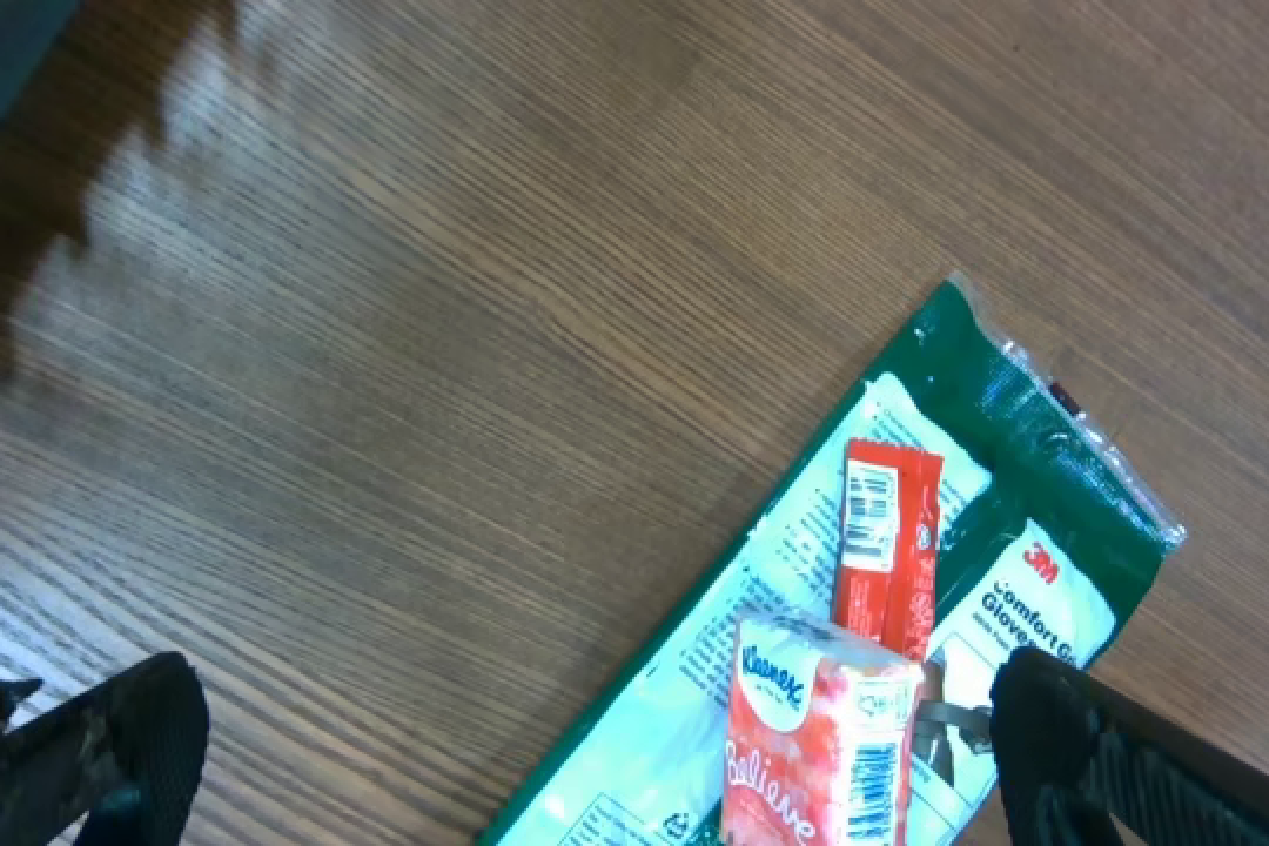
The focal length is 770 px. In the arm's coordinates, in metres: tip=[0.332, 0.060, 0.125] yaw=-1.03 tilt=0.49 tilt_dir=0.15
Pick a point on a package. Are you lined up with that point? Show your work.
Package: at (823, 685)
Where the gripper would land: (509, 531)
Error right in the image ≈ 0.073 m
Error up in the image ≈ -0.031 m
Image right, in the arm's axes = (cos(yaw), sin(yaw)) = (cos(-1.03), sin(-1.03)) = (0.515, -0.857)
Image up, in the arm's axes = (-sin(yaw), cos(yaw)) = (0.857, 0.515)
Move = error right * image right + error up * image up = 0.073 * (0.515, -0.857) + (-0.031) * (0.857, 0.515) = (0.011, -0.079) m
New position = tip + move = (0.332, 0.060) + (0.011, -0.079) = (0.343, -0.019) m
Length of the move = sqrt(0.011^2 + (-0.079)^2) = 0.080 m
Lined up (within 0.02 m)? 0.080 >= 0.02, so no
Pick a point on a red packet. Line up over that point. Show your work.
Red packet: at (891, 508)
Where the gripper would land: (509, 531)
Error right in the image ≈ 0.112 m
Error up in the image ≈ 0.008 m
Image right, in the arm's axes = (cos(yaw), sin(yaw)) = (cos(-1.03), sin(-1.03)) = (0.515, -0.857)
Image up, in the arm's axes = (-sin(yaw), cos(yaw)) = (0.857, 0.515)
Move = error right * image right + error up * image up = 0.112 * (0.515, -0.857) + 0.008 * (0.857, 0.515) = (0.065, -0.092) m
New position = tip + move = (0.332, 0.060) + (0.065, -0.092) = (0.397, -0.032) m
Length of the move = sqrt(0.065^2 + (-0.092)^2) = 0.113 m
Lined up to begin with (within 0.02 m)? 0.113 >= 0.02, so no
